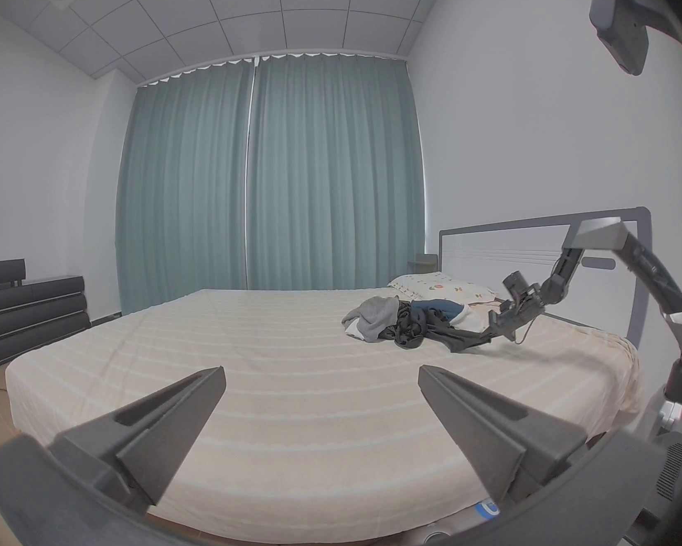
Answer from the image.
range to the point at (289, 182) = 177.0 cm.
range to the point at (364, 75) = 174.1 cm.
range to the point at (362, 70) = 173.2 cm.
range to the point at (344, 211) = 185.9 cm.
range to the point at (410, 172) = 191.0 cm.
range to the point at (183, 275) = 173.7 cm.
